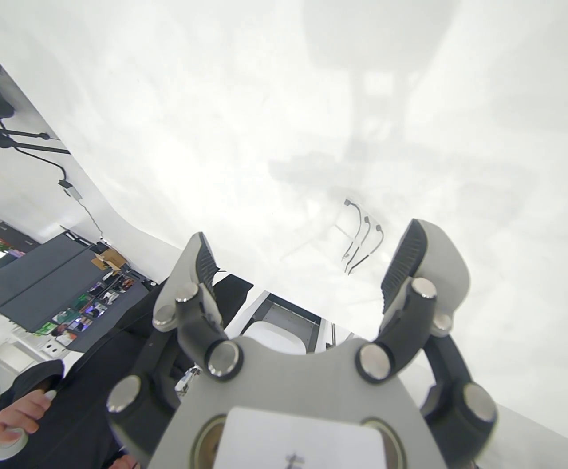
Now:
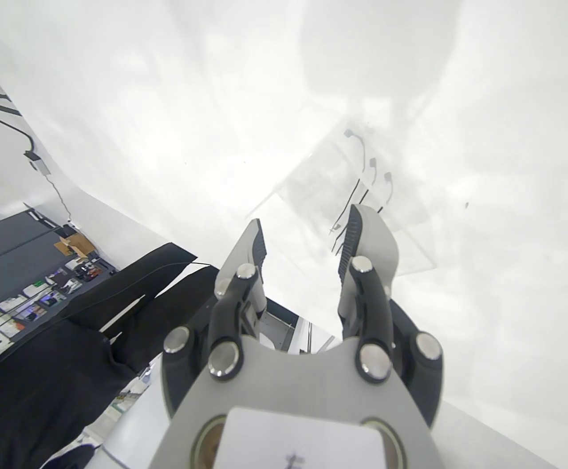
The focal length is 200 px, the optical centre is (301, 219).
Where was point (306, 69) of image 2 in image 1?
[314, 166]
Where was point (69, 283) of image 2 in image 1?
[107, 294]
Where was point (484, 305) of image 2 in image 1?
[466, 309]
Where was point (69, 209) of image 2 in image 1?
[100, 228]
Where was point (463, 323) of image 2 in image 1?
[454, 322]
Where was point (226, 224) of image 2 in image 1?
[257, 253]
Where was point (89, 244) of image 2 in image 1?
[121, 258]
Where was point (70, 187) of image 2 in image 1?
[100, 209]
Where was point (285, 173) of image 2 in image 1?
[303, 222]
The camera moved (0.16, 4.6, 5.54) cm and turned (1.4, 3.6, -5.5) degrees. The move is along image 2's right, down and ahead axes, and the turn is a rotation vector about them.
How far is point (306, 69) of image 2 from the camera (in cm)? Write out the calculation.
Match in image 1: (314, 166)
Lens distortion: small
Corrected for the turn = (314, 166) rotated by (-1.4, -3.6, 5.5) degrees = (306, 172)
Disparity in y = 172 - 69 = 103 px
Pixels from centre = 172 - 219 = -47 px
Depth = (focal length × move down - pixels from centre × move ahead) / disparity = (200 × 4.6 - (-47) × 5.54) / 103 = (920 - (-260.38)) / 103 = 1180.38 / 103 = 11.5 cm
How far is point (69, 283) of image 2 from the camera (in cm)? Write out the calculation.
Match in image 1: (107, 294)
Lens distortion: small
Corrected for the turn = (107, 294) rotated by (-1.4, -3.6, 5.5) degrees = (72, 284)
Disparity in x = 72 - 69 = 3 px, too small to triangulate
Estimated depth ≈ 383.6 cm
